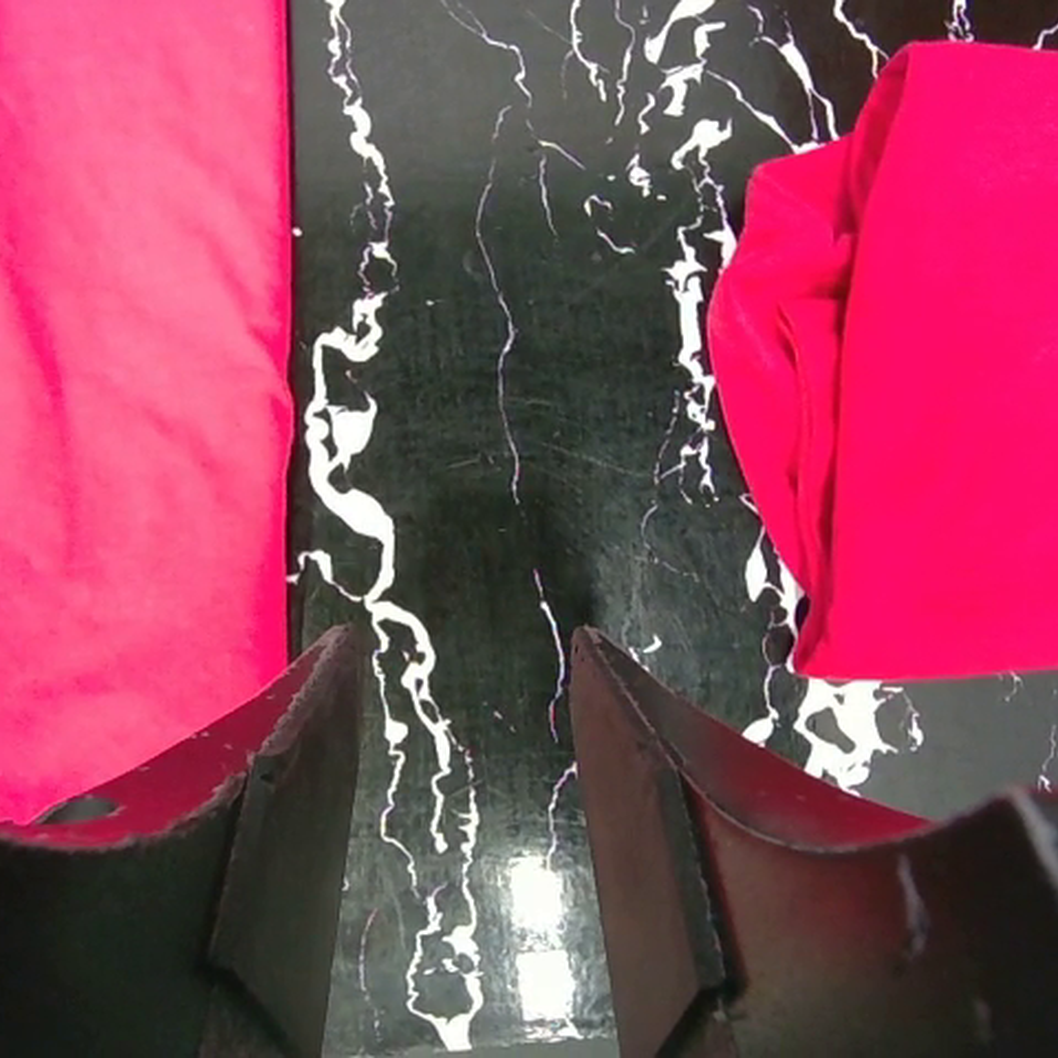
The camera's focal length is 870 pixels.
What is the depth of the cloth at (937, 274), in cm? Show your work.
Physical span ≈ 18.1 cm
Endpoints: (937, 45), (937, 675)
Span in pixels = 675 − 45 = 630 px
Depth = focal length × physical span / span in pixels = 870 × 18.1 / 630 = 25.0 cm
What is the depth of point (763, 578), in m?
0.277
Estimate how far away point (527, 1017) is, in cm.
27.2
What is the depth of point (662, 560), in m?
0.277
